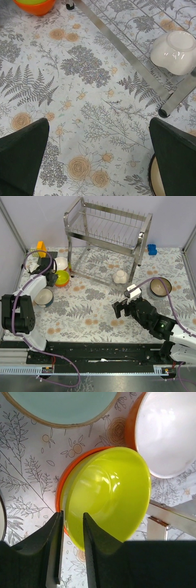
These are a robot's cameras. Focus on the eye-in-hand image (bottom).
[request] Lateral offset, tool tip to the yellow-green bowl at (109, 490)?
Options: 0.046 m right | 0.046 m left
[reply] 0.046 m right
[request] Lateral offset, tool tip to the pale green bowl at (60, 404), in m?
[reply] 0.011 m left
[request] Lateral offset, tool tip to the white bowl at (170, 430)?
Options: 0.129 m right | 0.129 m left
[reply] 0.129 m right
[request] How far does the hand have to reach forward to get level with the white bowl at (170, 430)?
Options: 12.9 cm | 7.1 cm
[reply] 12.9 cm
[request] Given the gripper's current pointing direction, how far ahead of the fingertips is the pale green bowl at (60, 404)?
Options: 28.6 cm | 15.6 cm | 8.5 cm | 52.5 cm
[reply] 8.5 cm
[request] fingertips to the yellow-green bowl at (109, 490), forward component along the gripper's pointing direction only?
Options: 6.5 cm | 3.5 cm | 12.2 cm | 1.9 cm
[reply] 6.5 cm
